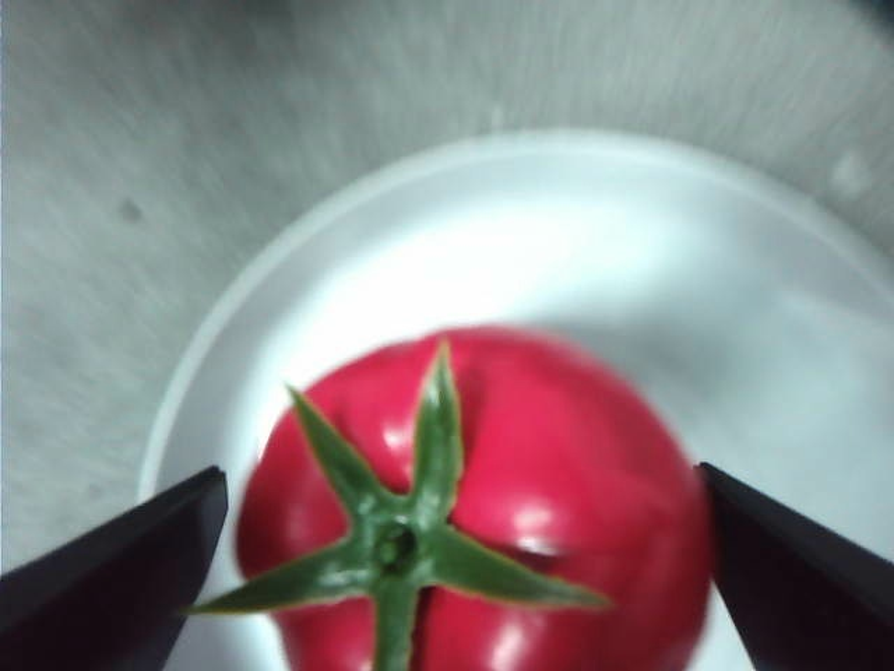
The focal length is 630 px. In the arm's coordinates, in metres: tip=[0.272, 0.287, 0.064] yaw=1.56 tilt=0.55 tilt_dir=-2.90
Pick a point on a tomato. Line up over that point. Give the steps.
Tomato: pixel (579, 488)
Spot straight below the gripper: (463, 485)
Error right in the picture ≈ 0.020 m
Error up in the picture ≈ 0.002 m
Picture right, in the arm's axes = (cos(yaw), sin(yaw)) = (cos(1.56), sin(1.56)) = (0.011, 1.000)
Picture up, in the arm's axes = (-sin(yaw), cos(yaw)) = (-1.000, 0.011)
Move = error right × picture right + error up × picture up = 0.020 × (0.011, 1.000) + 0.002 × (-1.000, 0.011) = (-0.002, 0.020) m
Goal = tip + move = (0.272, 0.287) + (-0.002, 0.020) = (0.270, 0.307) m
Distance to move = √((-0.002)² + 0.020²) = 0.02010 m
Lined up to begin with (within 0.02 m)? 0.02010 ≥ 0.02, so no
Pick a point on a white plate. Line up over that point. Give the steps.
White plate: pixel (741, 306)
Spot straight below the gripper: (463, 485)
Error right in the picture ≈ 0.062 m
Error up in the picture ≈ 0.041 m
Picture right, in the arm's axes = (cos(yaw), sin(yaw)) = (cos(1.56), sin(1.56)) = (0.011, 1.000)
Picture up, in the arm's axes = (-sin(yaw), cos(yaw)) = (-1.000, 0.011)
Move = error right × picture right + error up × picture up = 0.062 × (0.011, 1.000) + 0.041 × (-1.000, 0.011) = (-0.040, 0.062) m
Goal = tip + move = (0.272, 0.287) + (-0.040, 0.062) = (0.232, 0.349) m
Distance to move = √((-0.040)² + 0.062²) = 0.074 m
Lined up to begin with (within 0.02 m)? 0.074 ≥ 0.02, so no
